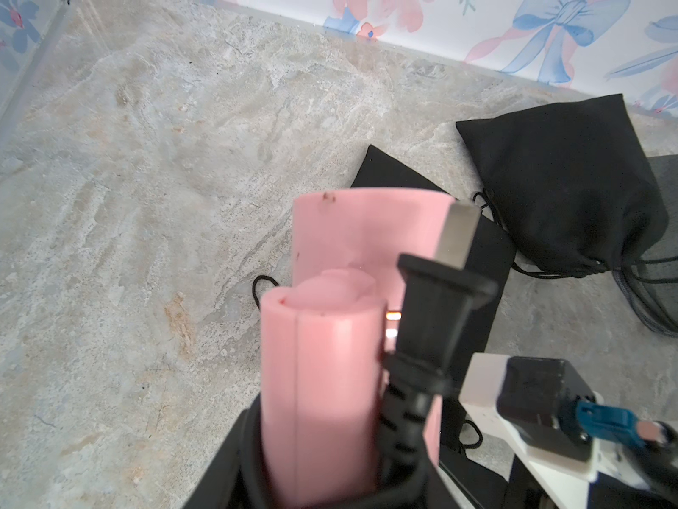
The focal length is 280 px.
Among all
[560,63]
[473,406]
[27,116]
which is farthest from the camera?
[560,63]

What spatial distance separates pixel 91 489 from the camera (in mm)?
201

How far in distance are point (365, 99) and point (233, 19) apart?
20.7cm

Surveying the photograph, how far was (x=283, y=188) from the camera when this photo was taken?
1.046 ft

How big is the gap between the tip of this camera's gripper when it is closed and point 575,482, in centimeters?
15.6

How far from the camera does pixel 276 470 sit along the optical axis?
0.068 m

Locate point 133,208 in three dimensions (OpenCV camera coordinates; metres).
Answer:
(-0.207, -0.043, 0.273)

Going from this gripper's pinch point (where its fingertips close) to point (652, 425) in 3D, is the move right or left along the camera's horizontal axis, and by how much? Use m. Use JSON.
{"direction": "right", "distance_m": 0.143}

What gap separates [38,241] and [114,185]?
0.079m

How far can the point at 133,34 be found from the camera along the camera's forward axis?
1.109 feet

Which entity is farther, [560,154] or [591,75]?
[591,75]

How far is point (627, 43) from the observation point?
46.4 cm

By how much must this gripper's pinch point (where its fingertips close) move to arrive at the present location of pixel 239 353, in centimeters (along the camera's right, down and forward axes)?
(-8.6, 3.4, 16.1)

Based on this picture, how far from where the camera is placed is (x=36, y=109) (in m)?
0.281

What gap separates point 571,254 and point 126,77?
52.3 centimetres

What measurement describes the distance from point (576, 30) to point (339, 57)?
0.354 metres

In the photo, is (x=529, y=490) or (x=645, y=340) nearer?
(x=529, y=490)

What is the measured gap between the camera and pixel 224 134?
1.060ft

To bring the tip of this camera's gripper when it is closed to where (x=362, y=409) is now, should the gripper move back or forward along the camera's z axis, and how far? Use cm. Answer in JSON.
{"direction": "back", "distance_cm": 2.7}

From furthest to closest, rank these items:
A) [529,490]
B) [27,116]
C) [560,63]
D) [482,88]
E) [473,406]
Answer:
[560,63] > [482,88] > [27,116] > [529,490] > [473,406]

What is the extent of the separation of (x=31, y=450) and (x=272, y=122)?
1.177 feet

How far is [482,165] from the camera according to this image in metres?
0.375

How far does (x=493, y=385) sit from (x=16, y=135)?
1.508 ft

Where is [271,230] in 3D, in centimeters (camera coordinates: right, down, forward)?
(-7.3, -2.3, 30.0)

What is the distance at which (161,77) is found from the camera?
32.7 cm

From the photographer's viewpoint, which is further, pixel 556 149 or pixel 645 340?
pixel 645 340

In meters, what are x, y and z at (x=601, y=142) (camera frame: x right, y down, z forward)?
(0.280, -0.112, 0.328)
